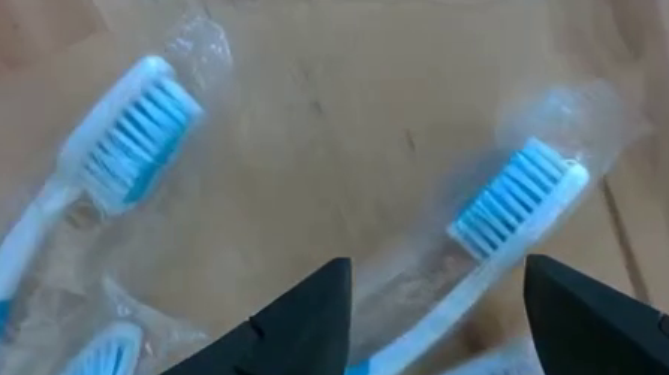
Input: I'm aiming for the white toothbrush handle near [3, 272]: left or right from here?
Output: Left.
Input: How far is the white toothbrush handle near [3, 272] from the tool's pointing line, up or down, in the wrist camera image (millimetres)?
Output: Up: 3 millimetres.
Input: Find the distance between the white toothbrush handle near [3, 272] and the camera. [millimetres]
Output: ~106 millimetres.
